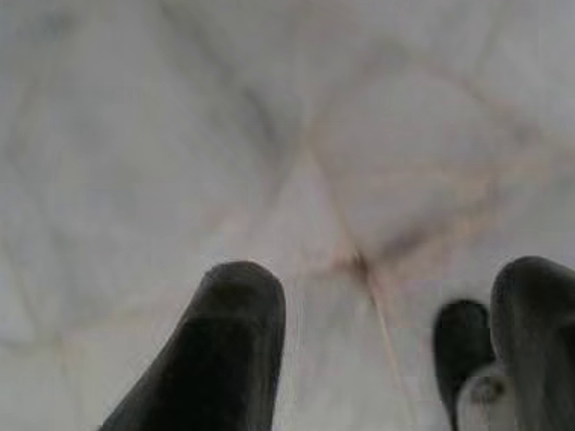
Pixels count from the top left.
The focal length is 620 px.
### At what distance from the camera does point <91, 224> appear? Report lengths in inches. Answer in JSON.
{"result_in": 28.9}

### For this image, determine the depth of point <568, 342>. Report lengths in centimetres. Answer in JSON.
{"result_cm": 6.9}

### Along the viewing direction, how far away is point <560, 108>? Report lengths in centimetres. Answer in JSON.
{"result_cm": 61.8}

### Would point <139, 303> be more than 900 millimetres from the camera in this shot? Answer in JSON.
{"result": false}

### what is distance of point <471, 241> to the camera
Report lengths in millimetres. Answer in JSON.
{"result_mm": 629}

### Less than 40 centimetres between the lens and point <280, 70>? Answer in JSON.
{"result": false}

